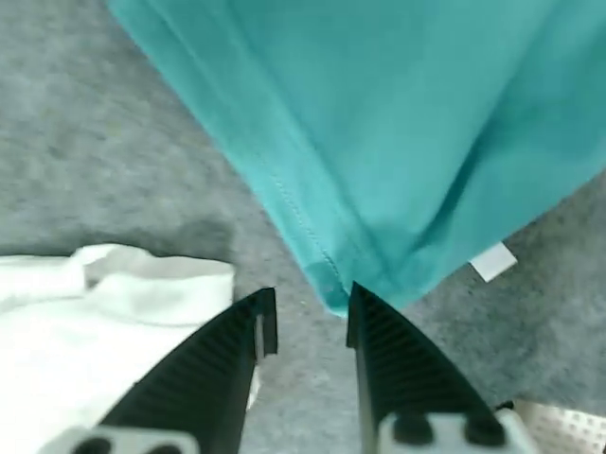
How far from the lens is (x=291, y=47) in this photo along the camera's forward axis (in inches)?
5.73

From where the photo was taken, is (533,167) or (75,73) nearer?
(75,73)

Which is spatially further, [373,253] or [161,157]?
[373,253]

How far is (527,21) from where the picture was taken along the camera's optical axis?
146 millimetres

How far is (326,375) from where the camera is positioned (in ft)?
0.714

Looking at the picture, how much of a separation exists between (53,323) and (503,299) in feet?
0.644

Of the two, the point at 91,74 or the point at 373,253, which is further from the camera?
the point at 373,253

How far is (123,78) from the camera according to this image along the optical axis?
146mm

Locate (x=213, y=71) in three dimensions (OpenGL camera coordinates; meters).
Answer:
(-0.030, 0.054, -0.147)

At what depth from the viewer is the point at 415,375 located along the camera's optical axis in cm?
9.1

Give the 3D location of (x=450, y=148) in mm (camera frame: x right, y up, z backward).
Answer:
(57, 31, -165)

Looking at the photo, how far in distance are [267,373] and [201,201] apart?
0.320 ft

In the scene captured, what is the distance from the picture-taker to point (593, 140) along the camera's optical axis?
0.163 metres

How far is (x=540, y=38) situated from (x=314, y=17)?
0.262 feet

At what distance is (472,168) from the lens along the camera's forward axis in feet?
0.558

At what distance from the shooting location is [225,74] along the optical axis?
14.7 centimetres

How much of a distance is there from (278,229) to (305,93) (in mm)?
56

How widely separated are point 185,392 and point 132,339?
0.083 meters

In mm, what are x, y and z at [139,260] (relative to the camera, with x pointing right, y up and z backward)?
(-66, -13, -174)

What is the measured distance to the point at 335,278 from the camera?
18.9cm

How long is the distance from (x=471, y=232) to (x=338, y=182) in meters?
0.061
